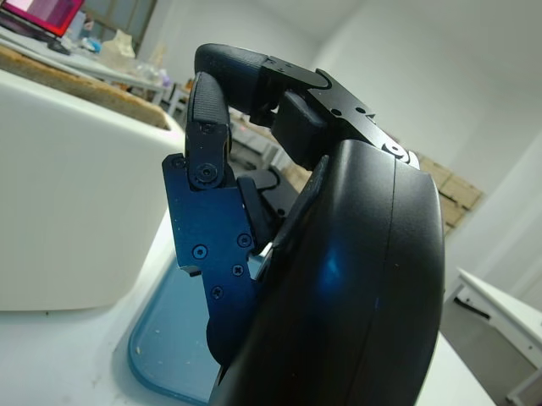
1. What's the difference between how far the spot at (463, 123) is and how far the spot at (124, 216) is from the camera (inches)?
Approx. 112.1 inches.
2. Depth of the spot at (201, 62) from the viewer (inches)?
Approx. 4.1 inches.
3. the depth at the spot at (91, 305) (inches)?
Approx. 8.4 inches.
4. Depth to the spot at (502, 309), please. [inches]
Approx. 43.2 inches.
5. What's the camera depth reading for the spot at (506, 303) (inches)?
Approx. 46.3 inches.
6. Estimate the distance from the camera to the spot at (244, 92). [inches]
Approx. 4.1 inches.
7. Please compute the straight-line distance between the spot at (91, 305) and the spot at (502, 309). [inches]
Approx. 60.6 inches.
